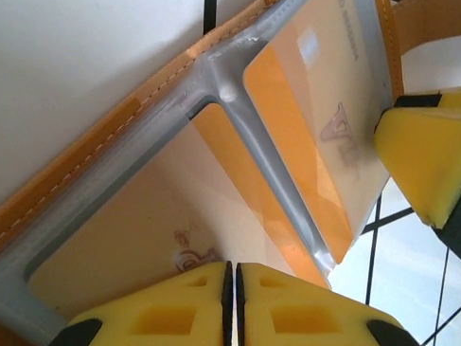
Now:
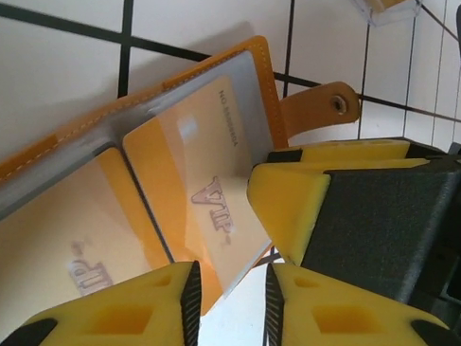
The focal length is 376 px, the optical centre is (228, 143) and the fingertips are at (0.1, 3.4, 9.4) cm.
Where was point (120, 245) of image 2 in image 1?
[234, 223]
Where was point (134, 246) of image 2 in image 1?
[251, 220]
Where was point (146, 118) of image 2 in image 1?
[257, 49]
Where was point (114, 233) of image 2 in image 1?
[225, 211]
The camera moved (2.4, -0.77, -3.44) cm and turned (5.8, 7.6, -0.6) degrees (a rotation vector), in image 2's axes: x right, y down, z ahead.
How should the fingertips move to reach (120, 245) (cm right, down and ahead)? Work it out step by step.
In image 1: (234, 223)
Lens distortion: small
With the camera's turn undone = (234, 223) rotated by (-5.8, -7.6, 0.6) degrees = (182, 264)
Disparity in x = 182 - 120 = 62 px
Pixels from centre = 182 - 228 = -46 px
Depth = (focal length × move right - pixels from centre × move ahead) / disparity = (376 × 2.4 - (-46) × (-3.44)) / 62 = (902.4 - 158.24) / 62 = 744.16 / 62 = 12.0 cm
Right of the camera = (x - centre x) × depth / focal length = (120 - 228) × 12.0 / 376 = -3.4 cm
Down from the camera = (y - centre y) × depth / focal length = (245 - 143) × 12.0 / 376 = 3.3 cm
Offset = (right, down, depth) - fingertips = (-3.4, 3.3, 12.0) - (0.1, 3.4, 9.4) = (-3.5, -0.1, 2.6) cm
Between the fingers? no
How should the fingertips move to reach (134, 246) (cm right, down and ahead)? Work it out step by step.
In image 1: (251, 220)
Lens distortion: small
With the camera's turn undone = (251, 220) rotated by (-5.8, -7.6, 0.6) degrees = (200, 261)
Disparity in x = 200 - 134 = 66 px
Pixels from centre = 200 - 228 = -28 px
Depth = (focal length × move right - pixels from centre × move ahead) / disparity = (376 × 2.4 - (-28) × (-3.44)) / 66 = (902.4 - 96.32) / 66 = 806.08 / 66 = 12.2 cm
Right of the camera = (x - centre x) × depth / focal length = (134 - 228) × 12.2 / 376 = -3.0 cm
Down from the camera = (y - centre y) × depth / focal length = (246 - 143) × 12.2 / 376 = 3.3 cm
Offset = (right, down, depth) - fingertips = (-3.0, 3.3, 12.2) - (0.1, 3.4, 9.4) = (-3.1, -0.1, 2.8) cm
Between the fingers? no
